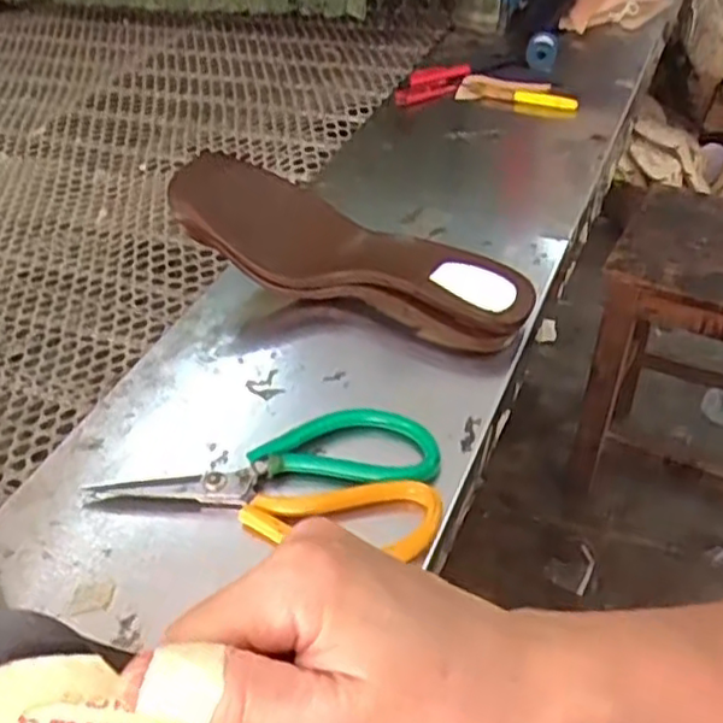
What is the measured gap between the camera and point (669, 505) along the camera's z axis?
1275 mm

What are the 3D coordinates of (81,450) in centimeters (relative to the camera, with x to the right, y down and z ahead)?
(-16.6, 5.2, 45.8)

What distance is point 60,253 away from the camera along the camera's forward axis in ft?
2.160

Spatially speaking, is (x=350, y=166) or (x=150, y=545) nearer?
(x=150, y=545)

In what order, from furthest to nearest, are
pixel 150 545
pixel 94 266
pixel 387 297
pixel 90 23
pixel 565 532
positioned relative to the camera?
1. pixel 565 532
2. pixel 90 23
3. pixel 94 266
4. pixel 387 297
5. pixel 150 545

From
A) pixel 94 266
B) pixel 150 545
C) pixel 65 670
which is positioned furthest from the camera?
pixel 94 266

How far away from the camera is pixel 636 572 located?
1.171 metres

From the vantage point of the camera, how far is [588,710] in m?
0.220

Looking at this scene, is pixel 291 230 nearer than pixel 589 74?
Yes

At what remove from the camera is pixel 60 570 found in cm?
39.3

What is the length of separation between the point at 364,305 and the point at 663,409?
101.9cm

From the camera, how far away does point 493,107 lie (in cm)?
75.5

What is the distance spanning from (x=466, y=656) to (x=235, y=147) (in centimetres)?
64.3

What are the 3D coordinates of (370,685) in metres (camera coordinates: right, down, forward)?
(0.002, 0.083, 0.198)

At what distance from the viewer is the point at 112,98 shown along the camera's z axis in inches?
34.86

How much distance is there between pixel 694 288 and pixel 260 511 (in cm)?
73.3

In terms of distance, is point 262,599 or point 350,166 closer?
point 262,599

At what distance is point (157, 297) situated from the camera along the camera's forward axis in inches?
24.01

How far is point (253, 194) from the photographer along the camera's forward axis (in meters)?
0.544

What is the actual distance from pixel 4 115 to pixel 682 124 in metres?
1.479

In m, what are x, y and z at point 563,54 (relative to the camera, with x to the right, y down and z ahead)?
(0.220, -0.335, 0.845)

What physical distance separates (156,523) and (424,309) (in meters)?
0.212

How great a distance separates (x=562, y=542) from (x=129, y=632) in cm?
97.3
